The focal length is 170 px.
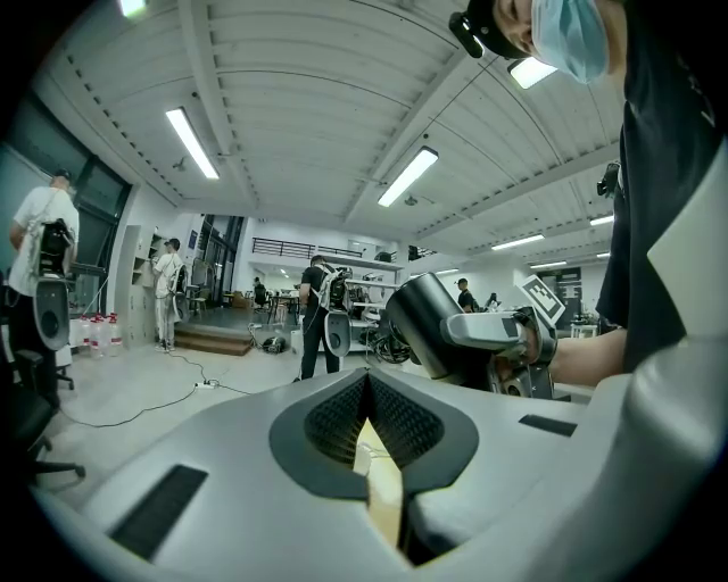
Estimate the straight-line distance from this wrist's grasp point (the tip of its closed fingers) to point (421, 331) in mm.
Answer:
82

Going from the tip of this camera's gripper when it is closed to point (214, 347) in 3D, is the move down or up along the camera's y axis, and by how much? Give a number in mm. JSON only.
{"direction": "down", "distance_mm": 950}

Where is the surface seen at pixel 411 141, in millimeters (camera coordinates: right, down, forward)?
(552, -1727, 1635)

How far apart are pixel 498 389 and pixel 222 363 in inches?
118.02

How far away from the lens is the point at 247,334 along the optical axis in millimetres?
2920

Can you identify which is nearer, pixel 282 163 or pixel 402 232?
pixel 282 163

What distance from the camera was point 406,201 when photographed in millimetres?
2424

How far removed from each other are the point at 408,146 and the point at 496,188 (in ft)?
5.361

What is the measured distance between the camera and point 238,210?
302.7 centimetres

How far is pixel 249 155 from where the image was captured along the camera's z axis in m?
1.770

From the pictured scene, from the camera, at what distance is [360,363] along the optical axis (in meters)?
2.962

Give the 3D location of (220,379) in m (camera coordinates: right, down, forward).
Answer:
(-1.718, 1.099, 1.543)

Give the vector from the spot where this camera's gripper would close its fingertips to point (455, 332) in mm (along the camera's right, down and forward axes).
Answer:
(71, -14, 26)

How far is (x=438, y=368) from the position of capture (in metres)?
0.160

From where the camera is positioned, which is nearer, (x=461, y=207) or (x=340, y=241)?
(x=461, y=207)

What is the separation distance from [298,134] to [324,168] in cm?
67.1

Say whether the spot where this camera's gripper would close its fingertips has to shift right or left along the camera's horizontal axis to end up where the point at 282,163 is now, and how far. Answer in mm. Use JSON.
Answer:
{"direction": "left", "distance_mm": 1203}

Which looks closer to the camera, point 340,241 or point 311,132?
point 311,132

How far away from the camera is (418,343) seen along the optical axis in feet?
0.584

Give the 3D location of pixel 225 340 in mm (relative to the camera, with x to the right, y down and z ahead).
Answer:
(-2510, 968, 2546)

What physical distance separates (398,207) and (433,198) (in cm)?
74.5

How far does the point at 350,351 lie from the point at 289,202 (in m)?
3.427

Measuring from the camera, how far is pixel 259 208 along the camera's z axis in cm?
318.9

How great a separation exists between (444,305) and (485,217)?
13.352 ft

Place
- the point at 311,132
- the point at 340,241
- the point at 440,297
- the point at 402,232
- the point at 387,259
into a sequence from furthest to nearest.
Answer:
the point at 340,241 > the point at 402,232 > the point at 387,259 > the point at 311,132 > the point at 440,297

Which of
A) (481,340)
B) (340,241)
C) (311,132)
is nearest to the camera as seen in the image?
(481,340)

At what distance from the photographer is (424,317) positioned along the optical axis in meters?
0.171
